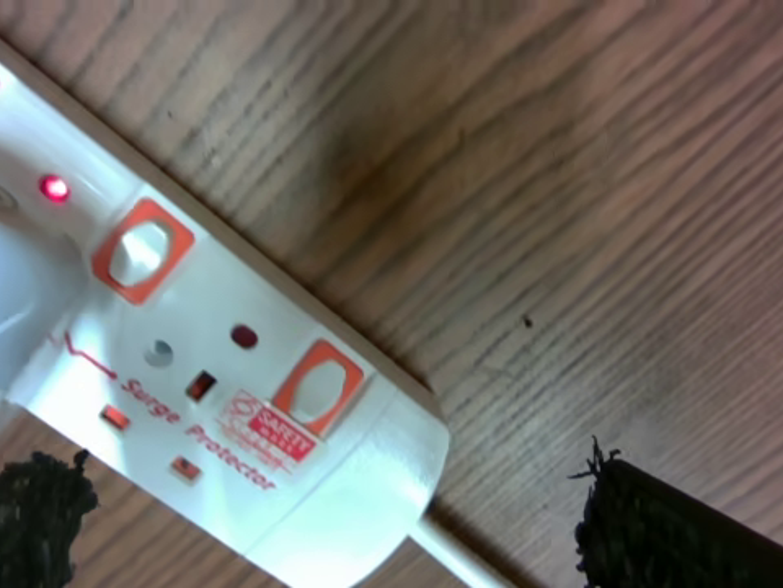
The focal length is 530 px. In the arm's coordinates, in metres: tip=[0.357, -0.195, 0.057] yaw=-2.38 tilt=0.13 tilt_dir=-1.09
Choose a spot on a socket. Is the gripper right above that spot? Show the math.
Socket: at (243, 392)
Where the gripper would land: (332, 377)
Gap right in the image ≈ -0.022 m
Gap up in the image ≈ -0.003 m
Image right, in the arm's axes = (cos(yaw), sin(yaw)) = (cos(-2.38), sin(-2.38)) = (-0.724, -0.690)
Image up, in the arm's axes = (-sin(yaw), cos(yaw)) = (0.690, -0.724)
Move = gap right × image right + gap up × image up = -0.022 × (-0.724, -0.690) + (-0.003) × (0.690, -0.724) = (0.014, 0.017) m
Target = tip + move = (0.357, -0.195) + (0.014, 0.017) = (0.371, -0.178) m
Distance to move = √(0.014² + 0.017²) = 0.022 m
Lined up (within 0.02 m)? 0.022 ≥ 0.02, so no
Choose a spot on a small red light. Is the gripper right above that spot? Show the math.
Small red light: at (57, 190)
Where the gripper would land: (332, 377)
Gap right in the image ≈ -0.062 m
Gap up in the image ≈ 0.048 m
Image right, in the arm's axes = (cos(yaw), sin(yaw)) = (cos(-2.38), sin(-2.38)) = (-0.724, -0.690)
Image up, in the arm's axes = (-sin(yaw), cos(yaw)) = (0.690, -0.724)
Move = gap right × image right + gap up × image up = -0.062 × (-0.724, -0.690) + 0.048 × (0.690, -0.724) = (0.078, 0.008) m
Target = tip + move = (0.357, -0.195) + (0.078, 0.008) = (0.435, -0.187) m
Distance to move = √(0.078² + 0.008²) = 0.078 m
Lined up (within 0.02 m)? 0.078 ≥ 0.02, so no
